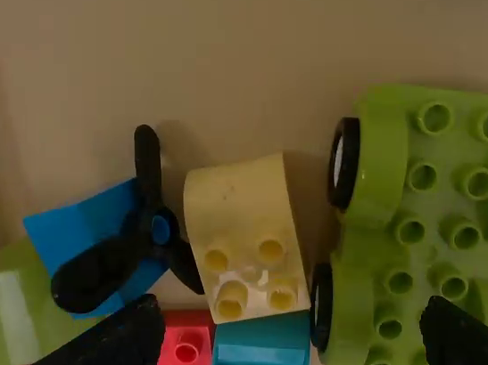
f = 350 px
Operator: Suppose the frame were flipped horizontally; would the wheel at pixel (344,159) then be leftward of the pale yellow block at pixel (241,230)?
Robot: Yes.
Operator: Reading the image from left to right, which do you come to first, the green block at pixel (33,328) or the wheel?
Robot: The green block.
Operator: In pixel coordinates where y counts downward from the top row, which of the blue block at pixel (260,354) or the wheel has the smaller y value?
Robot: The wheel.
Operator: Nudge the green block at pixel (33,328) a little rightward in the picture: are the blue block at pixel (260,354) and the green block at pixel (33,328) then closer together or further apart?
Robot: Closer together.
